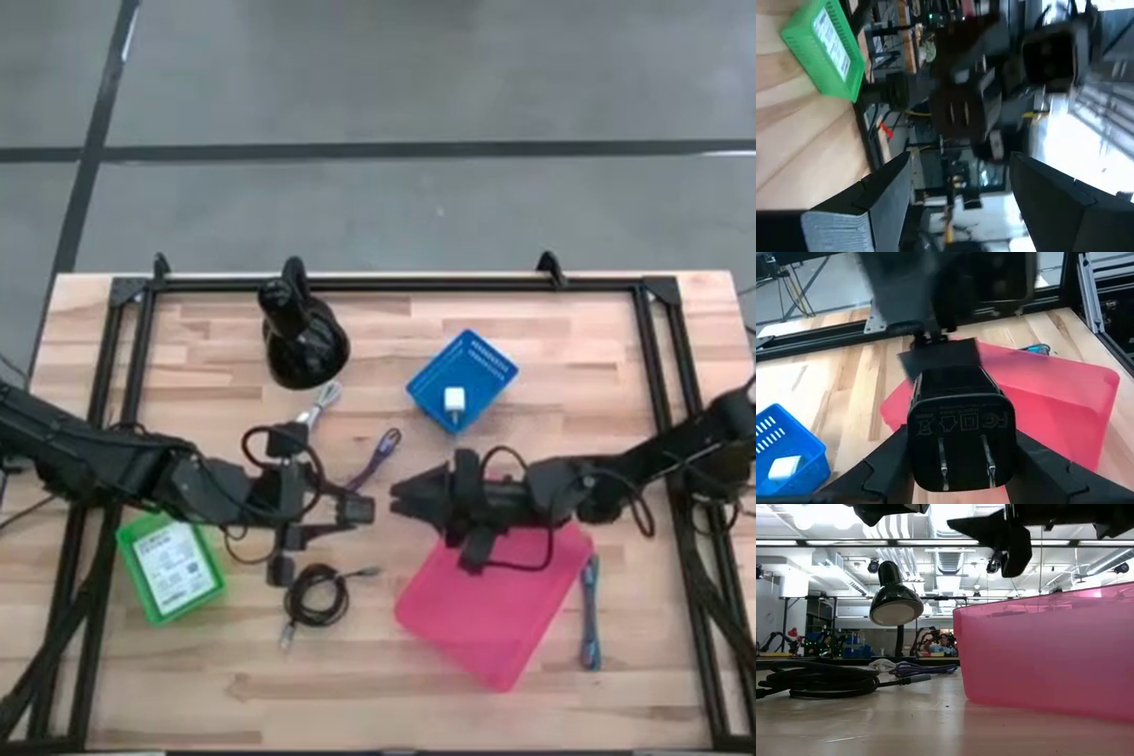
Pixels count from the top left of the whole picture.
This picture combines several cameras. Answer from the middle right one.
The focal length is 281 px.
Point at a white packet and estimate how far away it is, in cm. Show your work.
Location: (783, 468)
Endpoints: (770, 470), (797, 466)
Size in the image = sqrt((797 - 770)^2 + (470 - 466)^2) = 27 px
Actual size ≈ 3.7 cm
Depth = focal length * actual size / size in the image = 281 * 3.7 / 27 = 38.5 cm
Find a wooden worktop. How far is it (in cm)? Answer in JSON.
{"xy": [827, 386], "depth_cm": 52.8}
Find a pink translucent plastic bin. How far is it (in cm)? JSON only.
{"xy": [1060, 395], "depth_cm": 41.0}
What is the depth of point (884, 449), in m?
0.082
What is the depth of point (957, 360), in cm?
19.7
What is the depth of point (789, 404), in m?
0.508
